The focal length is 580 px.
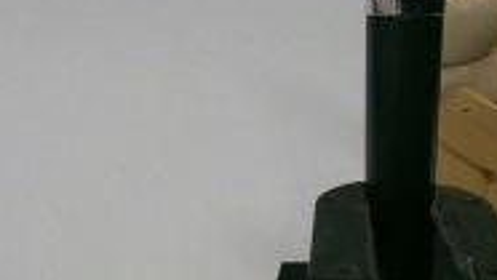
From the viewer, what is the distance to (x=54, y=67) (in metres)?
0.33

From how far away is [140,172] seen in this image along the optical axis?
0.26 meters

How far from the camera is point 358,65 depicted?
1.014 feet

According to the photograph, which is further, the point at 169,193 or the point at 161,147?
the point at 161,147

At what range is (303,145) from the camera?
0.26 meters

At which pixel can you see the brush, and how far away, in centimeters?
[404,121], 7.6 centimeters

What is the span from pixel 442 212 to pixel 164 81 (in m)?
0.24

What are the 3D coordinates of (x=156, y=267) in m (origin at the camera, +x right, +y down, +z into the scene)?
(-0.032, 0.046, 0.211)

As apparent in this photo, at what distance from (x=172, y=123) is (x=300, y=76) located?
0.234ft

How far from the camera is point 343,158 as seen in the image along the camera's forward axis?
250 millimetres

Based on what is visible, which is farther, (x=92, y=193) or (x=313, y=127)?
(x=313, y=127)

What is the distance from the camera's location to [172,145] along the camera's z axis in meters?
0.27

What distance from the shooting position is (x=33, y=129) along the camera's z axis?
286 millimetres

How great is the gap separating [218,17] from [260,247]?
187 mm

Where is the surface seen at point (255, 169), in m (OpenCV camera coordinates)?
(0.004, 0.013, 0.249)

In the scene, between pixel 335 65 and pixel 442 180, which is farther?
pixel 335 65

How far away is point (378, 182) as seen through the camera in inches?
3.19

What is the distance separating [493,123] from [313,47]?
191mm
